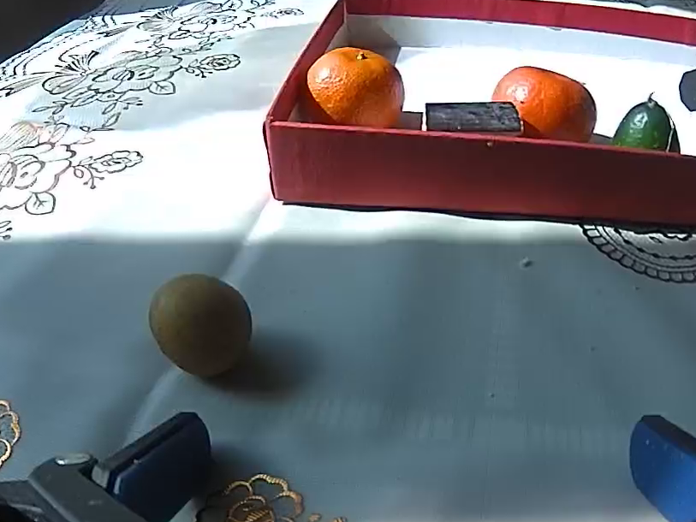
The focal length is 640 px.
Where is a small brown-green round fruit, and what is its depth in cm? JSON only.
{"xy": [198, 317], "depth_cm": 15.8}
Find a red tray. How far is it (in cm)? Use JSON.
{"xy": [321, 163], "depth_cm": 22.5}
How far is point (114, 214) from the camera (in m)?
0.231
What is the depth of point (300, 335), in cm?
18.4
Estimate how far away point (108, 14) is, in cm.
47.2
